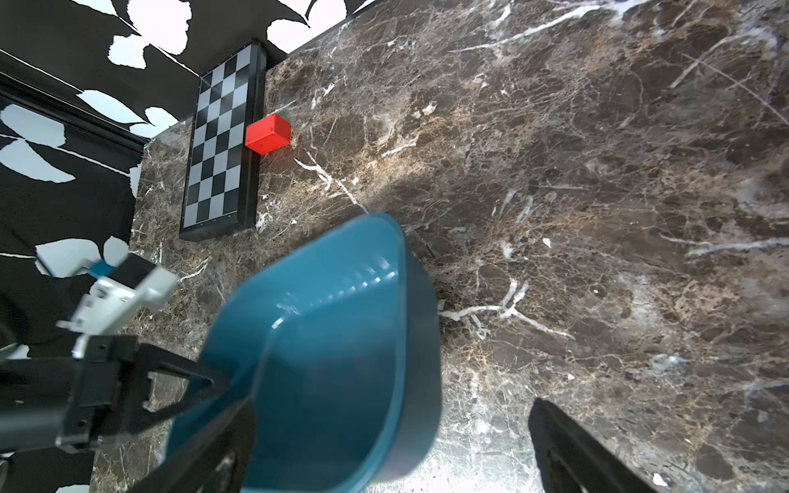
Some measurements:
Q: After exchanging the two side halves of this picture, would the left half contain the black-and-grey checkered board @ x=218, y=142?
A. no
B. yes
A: A. no
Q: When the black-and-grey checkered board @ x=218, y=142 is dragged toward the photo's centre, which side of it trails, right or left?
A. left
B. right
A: A. left
